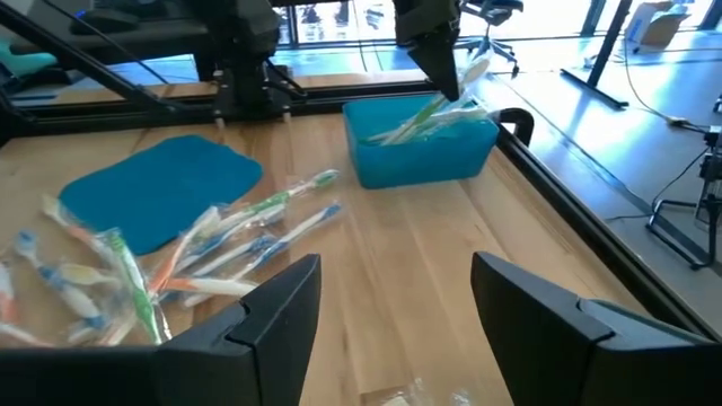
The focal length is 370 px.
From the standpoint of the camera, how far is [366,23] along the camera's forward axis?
133.27 inches

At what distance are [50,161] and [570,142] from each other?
94.77 inches

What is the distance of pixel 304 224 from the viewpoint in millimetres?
400

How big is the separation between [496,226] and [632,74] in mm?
3513

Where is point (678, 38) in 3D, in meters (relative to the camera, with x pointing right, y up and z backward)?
(3.251, 1.712, -3.799)

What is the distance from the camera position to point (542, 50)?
11.228 feet

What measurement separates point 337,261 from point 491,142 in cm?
24.3

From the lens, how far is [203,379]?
4.4 centimetres

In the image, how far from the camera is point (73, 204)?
42.9 centimetres

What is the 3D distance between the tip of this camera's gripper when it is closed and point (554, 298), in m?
0.045

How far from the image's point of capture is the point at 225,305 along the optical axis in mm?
329

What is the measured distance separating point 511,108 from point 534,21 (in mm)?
3573

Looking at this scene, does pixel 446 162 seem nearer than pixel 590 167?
Yes

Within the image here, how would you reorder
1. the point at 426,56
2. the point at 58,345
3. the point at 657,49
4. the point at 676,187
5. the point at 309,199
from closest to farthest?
the point at 58,345, the point at 426,56, the point at 309,199, the point at 676,187, the point at 657,49

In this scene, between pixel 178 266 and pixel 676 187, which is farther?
pixel 676 187

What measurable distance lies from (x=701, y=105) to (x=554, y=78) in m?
0.997

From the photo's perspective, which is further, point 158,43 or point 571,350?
point 158,43

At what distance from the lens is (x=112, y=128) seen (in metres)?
0.568

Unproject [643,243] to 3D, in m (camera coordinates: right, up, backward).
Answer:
(1.191, -0.177, -1.568)

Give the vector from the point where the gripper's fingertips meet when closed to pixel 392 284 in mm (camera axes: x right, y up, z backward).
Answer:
(12, -61, -243)

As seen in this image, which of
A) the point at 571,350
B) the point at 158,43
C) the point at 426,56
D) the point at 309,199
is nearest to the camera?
the point at 571,350

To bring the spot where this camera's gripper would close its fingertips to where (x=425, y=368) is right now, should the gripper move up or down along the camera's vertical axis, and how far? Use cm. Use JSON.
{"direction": "down", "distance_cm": 11.3}

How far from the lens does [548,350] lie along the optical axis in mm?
69

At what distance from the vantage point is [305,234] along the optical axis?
40.2 centimetres

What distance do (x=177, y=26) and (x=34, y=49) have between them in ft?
0.834

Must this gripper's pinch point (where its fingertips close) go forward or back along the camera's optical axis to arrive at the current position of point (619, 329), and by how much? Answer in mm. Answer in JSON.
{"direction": "back", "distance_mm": 48}

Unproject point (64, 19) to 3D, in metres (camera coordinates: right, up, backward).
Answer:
(-0.621, 0.373, -0.741)
